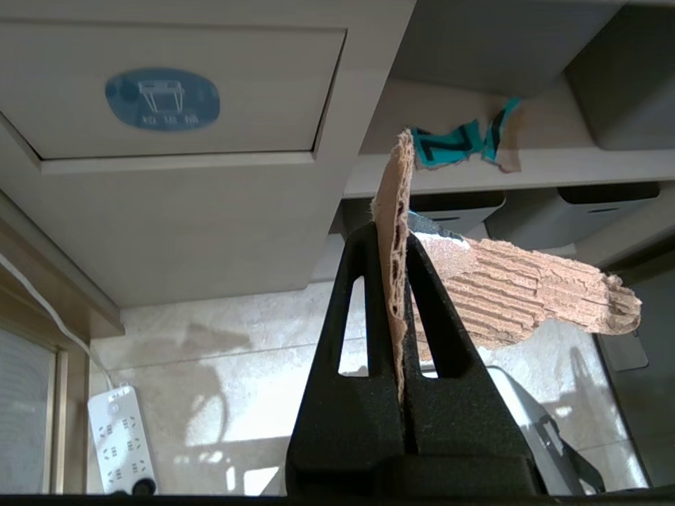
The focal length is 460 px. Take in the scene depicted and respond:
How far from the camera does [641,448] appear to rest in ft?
3.646

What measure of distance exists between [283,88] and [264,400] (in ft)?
2.487

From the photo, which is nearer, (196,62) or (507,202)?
(196,62)

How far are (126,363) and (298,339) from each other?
0.375m

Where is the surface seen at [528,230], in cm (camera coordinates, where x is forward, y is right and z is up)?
(106.4, 44.5, 5.3)

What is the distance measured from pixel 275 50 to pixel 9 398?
0.689m

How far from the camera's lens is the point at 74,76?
372mm

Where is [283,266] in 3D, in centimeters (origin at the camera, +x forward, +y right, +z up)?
(89.8, -10.7, -2.5)

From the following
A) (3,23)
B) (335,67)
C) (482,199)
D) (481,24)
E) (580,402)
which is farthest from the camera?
(580,402)

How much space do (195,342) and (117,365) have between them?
0.554 feet

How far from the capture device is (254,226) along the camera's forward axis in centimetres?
70.0

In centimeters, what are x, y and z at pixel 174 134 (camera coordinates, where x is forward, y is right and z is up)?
(47.5, -16.9, 12.2)

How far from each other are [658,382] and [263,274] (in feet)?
3.045

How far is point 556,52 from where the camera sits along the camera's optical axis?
2.380 ft

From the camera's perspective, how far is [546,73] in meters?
0.771

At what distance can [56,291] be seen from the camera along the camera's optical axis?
68.8 cm

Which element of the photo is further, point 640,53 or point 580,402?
point 580,402

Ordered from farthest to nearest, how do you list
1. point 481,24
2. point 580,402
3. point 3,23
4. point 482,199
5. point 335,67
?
point 580,402 > point 482,199 > point 481,24 > point 335,67 > point 3,23

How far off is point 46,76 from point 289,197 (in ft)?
1.060

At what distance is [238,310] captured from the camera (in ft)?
3.453

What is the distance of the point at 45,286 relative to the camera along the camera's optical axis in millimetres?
654

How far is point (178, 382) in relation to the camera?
0.994 metres
